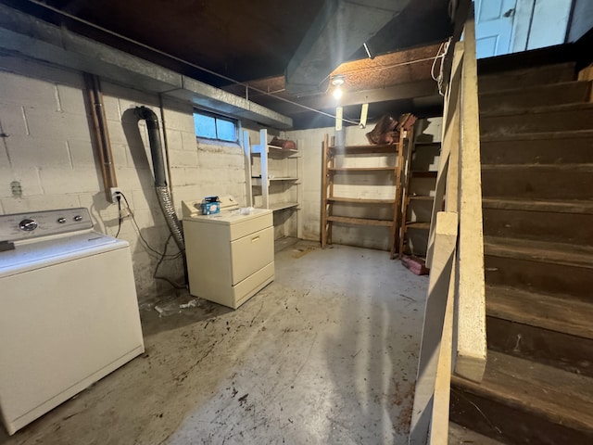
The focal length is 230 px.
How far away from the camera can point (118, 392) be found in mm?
1367

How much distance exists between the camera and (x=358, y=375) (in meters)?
1.50

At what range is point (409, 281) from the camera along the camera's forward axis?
278 centimetres

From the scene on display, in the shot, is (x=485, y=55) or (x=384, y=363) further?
(x=485, y=55)

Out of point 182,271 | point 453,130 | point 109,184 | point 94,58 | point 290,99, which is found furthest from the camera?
point 290,99

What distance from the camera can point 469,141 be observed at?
0.76 meters

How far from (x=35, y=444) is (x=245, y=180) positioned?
2.79m

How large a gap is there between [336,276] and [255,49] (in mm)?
2440

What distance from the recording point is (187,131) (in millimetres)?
2477

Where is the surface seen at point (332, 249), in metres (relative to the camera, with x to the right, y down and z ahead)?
(0.59, 0.45, 3.89)

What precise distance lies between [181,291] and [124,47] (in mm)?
2195

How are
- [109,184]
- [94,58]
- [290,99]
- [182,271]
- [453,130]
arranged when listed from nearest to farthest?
[453,130]
[94,58]
[109,184]
[182,271]
[290,99]

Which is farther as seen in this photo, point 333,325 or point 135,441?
point 333,325

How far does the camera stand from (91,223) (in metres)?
1.77

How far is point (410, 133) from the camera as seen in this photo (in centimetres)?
317

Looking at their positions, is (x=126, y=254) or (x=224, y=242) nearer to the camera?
(x=126, y=254)

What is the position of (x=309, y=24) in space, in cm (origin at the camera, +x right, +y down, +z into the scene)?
(9, -135, 161)

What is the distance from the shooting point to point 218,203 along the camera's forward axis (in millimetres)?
2371

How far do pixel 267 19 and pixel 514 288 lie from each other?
2.06 metres

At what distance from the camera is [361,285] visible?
2686 millimetres

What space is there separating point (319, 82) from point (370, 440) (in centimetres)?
239

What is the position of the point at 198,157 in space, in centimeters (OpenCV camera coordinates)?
(-111, -74, 266)

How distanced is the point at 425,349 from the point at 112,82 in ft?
9.07
